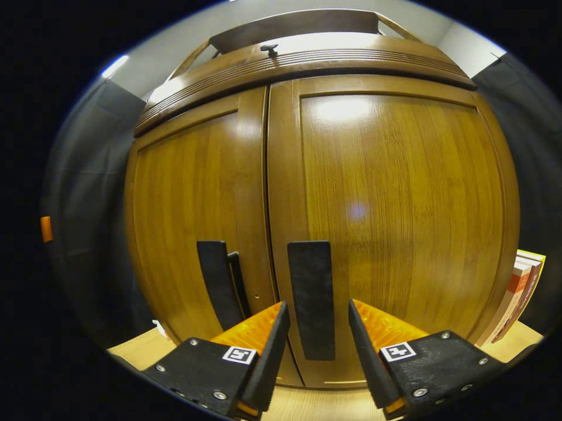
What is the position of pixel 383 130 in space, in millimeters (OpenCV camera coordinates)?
(97, -93, 149)

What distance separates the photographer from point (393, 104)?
142 millimetres

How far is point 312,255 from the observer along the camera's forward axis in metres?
0.13

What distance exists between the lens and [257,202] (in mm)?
183

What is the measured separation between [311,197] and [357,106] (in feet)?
0.40

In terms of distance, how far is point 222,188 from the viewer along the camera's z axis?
7.70 inches

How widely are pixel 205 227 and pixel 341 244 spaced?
15.0cm

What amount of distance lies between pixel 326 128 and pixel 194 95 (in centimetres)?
20.8

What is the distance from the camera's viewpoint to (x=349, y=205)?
161mm

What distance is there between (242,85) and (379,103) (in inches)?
6.66

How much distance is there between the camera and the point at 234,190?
19.1 centimetres

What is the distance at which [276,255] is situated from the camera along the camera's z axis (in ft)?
0.59

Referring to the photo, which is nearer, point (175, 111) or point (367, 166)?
point (367, 166)

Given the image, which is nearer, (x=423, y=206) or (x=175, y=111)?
(x=423, y=206)

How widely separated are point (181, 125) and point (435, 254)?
35.6 centimetres

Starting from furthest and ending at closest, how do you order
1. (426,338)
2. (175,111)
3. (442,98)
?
(175,111) > (442,98) > (426,338)

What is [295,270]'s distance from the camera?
0.13 meters

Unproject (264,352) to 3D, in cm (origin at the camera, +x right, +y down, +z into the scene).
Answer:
(-1.4, 8.6, 7.3)

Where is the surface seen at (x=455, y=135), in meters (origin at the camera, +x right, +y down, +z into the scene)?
(0.186, -0.100, 0.122)

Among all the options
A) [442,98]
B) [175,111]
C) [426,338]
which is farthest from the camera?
[175,111]

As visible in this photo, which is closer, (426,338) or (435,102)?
(426,338)

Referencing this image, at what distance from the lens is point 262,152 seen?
7.17 inches

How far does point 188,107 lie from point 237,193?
177 mm
